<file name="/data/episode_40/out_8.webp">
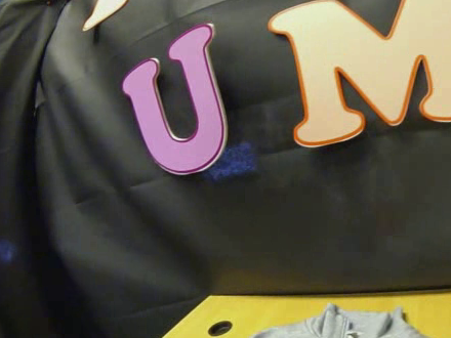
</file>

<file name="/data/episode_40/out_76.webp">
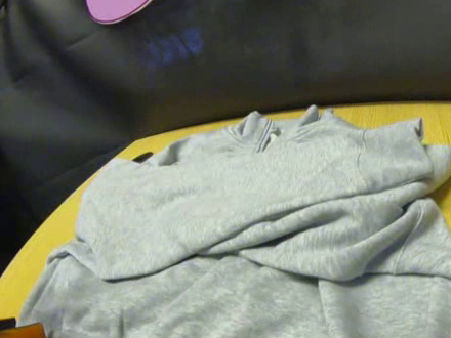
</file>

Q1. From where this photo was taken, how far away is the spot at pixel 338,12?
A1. approx. 49.1 centimeters

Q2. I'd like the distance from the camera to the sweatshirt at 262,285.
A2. approx. 21.3 centimeters

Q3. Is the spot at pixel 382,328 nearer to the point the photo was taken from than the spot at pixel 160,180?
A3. yes

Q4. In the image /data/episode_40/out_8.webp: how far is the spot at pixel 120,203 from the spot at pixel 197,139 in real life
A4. approx. 27.0 centimeters

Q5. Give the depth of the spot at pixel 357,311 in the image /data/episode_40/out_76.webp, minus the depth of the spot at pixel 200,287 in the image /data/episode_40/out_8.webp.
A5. -62.3 centimeters

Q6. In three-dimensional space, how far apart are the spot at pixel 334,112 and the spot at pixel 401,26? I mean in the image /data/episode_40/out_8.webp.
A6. approx. 21.3 centimeters

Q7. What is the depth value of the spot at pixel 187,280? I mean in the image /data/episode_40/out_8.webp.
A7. approx. 79.7 centimeters

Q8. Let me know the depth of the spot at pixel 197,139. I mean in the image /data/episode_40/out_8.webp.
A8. approx. 66.9 centimeters

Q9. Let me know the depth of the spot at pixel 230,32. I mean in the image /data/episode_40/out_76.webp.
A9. approx. 58.8 centimeters

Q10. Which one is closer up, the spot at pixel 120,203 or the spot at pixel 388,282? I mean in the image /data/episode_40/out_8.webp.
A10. the spot at pixel 388,282

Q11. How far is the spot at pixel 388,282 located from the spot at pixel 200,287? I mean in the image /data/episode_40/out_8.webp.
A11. approx. 47.3 centimeters

